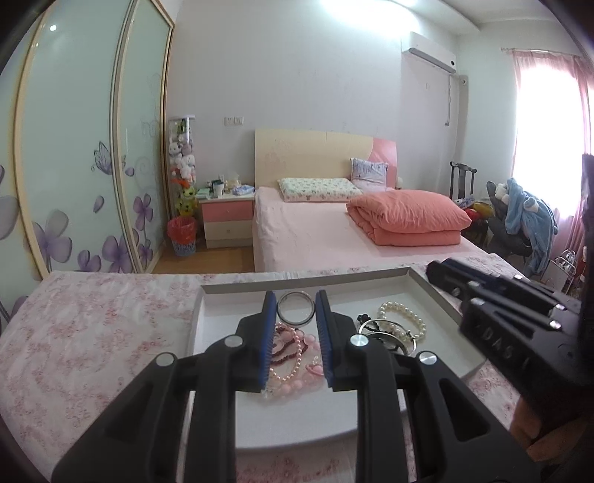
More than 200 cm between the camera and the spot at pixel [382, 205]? no
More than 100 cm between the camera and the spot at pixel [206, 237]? yes
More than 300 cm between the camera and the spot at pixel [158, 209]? no
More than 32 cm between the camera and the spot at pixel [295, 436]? no
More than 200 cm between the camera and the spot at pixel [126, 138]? no
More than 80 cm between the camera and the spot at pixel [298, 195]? yes
